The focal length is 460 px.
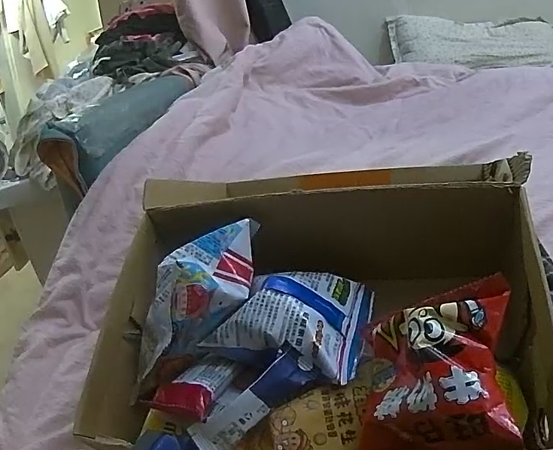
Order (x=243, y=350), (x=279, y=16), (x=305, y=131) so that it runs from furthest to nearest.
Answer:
(x=279, y=16)
(x=305, y=131)
(x=243, y=350)

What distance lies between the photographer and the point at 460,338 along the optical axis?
209 mm

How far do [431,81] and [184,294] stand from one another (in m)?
0.991

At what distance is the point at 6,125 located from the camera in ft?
8.796

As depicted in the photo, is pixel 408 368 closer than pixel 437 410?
No

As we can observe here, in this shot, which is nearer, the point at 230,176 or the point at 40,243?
the point at 230,176

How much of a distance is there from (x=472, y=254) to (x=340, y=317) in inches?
4.73

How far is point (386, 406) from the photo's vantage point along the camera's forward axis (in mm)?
220

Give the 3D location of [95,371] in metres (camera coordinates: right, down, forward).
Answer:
(-0.119, 0.087, 0.270)

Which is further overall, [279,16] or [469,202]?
[279,16]

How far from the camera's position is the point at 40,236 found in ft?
3.149

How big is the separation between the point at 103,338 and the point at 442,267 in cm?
25.9

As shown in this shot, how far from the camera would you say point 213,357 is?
304 mm

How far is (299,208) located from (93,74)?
885 mm

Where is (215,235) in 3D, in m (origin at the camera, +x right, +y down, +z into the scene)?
(-0.043, 0.007, 0.324)

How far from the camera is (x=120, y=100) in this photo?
72.3 cm

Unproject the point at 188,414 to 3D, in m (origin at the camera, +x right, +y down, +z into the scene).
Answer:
(-0.057, 0.112, 0.263)

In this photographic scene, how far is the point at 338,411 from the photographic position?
10.04 inches

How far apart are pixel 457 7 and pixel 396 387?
5.411 feet

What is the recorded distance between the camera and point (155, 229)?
0.361 meters

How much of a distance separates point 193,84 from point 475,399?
3.064 ft

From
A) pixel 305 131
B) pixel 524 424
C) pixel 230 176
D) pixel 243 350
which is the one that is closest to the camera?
pixel 524 424

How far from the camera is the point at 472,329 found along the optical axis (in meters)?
0.210
